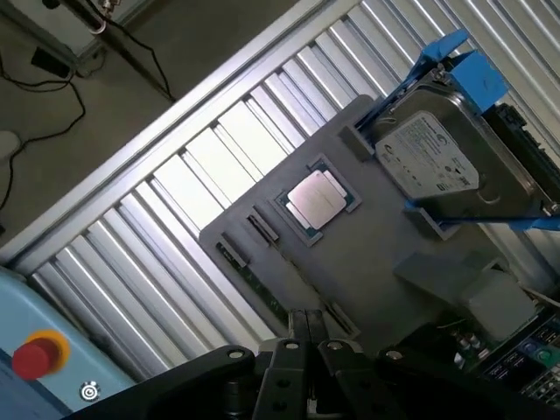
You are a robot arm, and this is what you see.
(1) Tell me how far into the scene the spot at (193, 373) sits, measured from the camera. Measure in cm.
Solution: 8.9 cm
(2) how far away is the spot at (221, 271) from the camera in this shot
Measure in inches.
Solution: 12.9 in
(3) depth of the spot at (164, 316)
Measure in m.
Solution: 0.328 m
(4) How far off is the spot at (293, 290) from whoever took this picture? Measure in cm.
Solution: 31.8 cm
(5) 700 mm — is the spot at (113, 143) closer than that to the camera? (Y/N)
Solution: N
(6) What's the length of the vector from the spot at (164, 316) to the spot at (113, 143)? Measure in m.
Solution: 1.031 m
